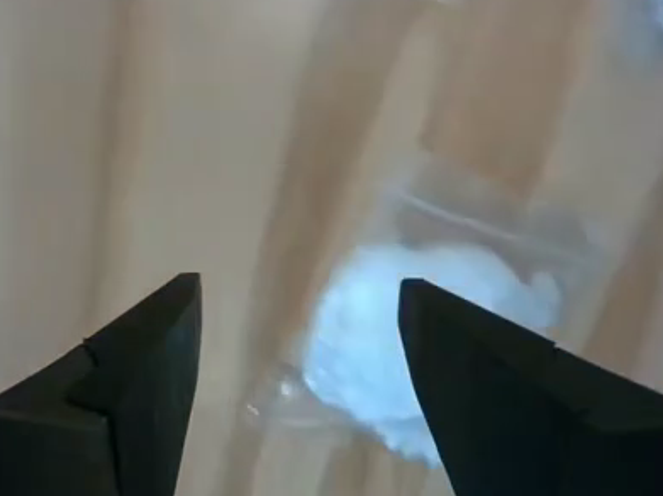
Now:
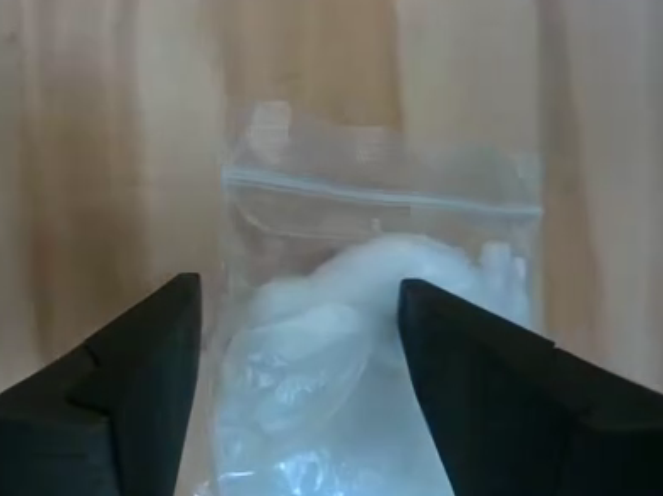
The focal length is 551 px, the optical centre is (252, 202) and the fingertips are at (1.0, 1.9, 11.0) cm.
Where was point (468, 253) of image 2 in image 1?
[518, 274]
